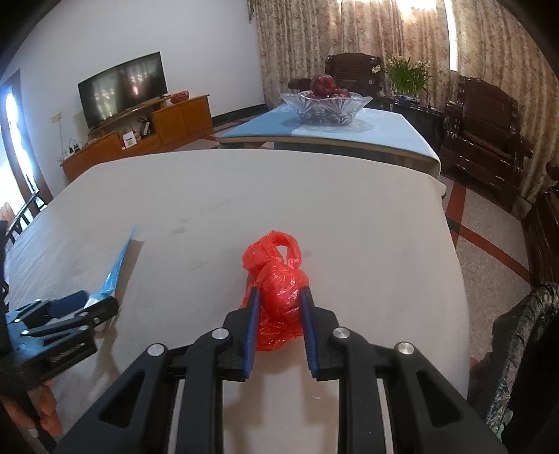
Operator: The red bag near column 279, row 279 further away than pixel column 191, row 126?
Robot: no
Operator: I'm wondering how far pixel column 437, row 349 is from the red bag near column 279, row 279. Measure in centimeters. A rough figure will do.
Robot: Roughly 13 centimeters in a straight line.
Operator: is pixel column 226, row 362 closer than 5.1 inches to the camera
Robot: yes
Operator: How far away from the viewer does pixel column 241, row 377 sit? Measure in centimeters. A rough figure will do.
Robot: Around 6 centimeters.
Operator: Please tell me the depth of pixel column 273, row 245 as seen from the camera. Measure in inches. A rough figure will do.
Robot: I'd estimate 6 inches.
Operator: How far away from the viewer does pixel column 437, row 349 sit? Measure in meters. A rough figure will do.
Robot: 0.11 meters or so.
